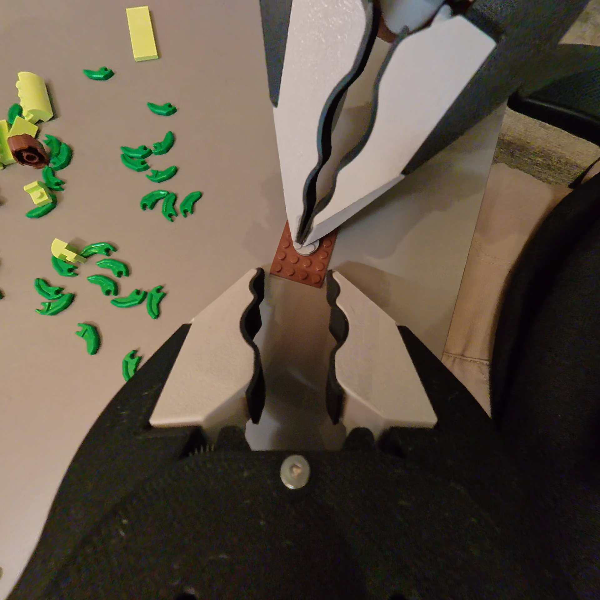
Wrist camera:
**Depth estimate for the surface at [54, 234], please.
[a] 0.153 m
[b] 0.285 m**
[a] 0.153 m

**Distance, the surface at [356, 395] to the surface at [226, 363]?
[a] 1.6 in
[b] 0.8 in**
[a] 1.6 in

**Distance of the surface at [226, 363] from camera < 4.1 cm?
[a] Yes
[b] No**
[b] No

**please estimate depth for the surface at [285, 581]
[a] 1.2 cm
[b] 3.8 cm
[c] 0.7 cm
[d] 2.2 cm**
[b] 3.8 cm

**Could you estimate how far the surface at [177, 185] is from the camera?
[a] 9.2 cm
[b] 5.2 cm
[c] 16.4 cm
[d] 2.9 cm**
[c] 16.4 cm

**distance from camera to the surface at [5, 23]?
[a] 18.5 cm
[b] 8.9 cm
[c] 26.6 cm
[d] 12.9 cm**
[a] 18.5 cm

